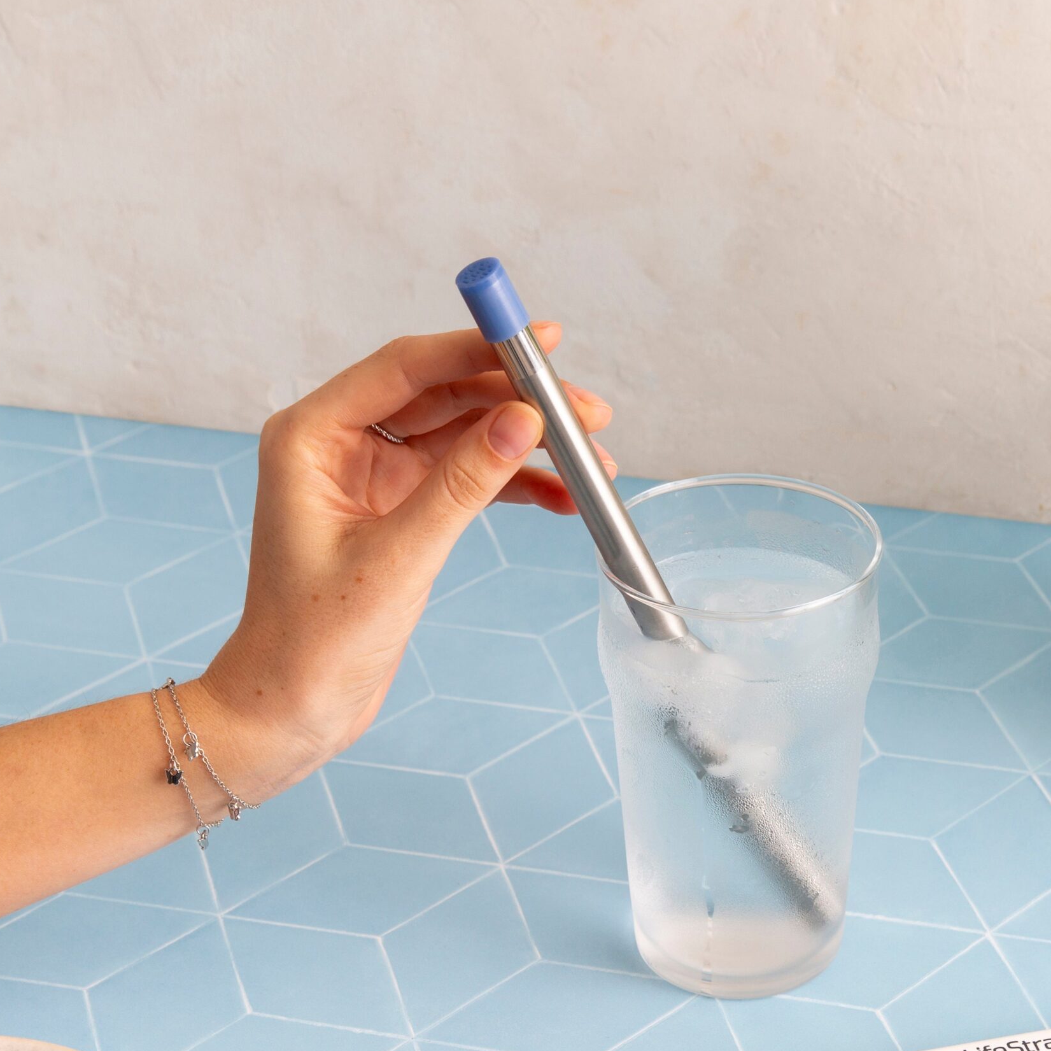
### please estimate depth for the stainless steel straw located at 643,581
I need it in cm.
76.2 cm or so.

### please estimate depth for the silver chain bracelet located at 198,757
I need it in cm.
79.6 cm or so.

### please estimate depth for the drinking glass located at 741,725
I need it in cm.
78.2 cm or so.

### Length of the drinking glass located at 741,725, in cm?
Around 15.7 cm long.

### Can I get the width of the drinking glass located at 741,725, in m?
Maybe 0.074 m.

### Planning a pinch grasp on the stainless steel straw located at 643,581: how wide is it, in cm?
I'd say 1.1 cm.

